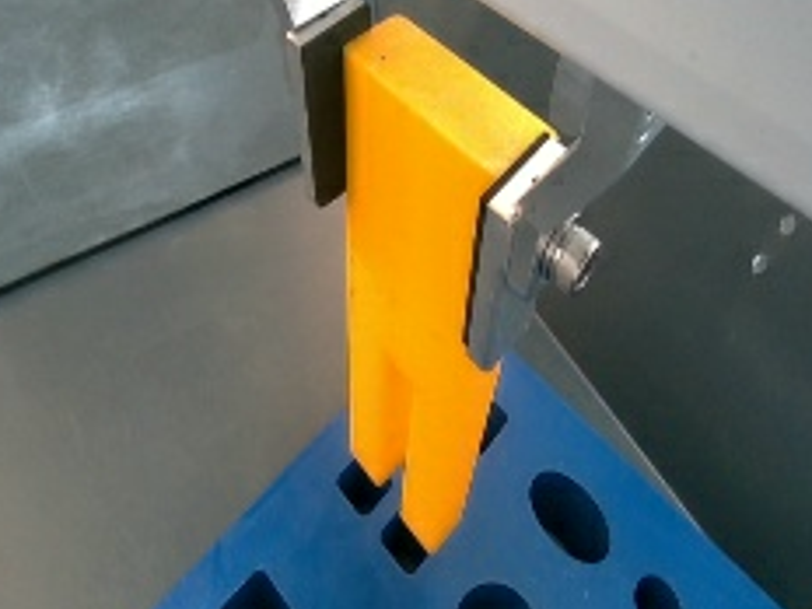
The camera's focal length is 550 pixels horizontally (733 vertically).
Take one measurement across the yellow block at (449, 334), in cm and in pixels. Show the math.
Physical span: about 15.6 cm
Opposite edges: (449, 54), (449, 533)
Span in pixels = 533 - 54 = 479 px
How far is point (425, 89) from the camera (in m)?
0.128
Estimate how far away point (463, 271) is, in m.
0.136
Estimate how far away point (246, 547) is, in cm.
27.3
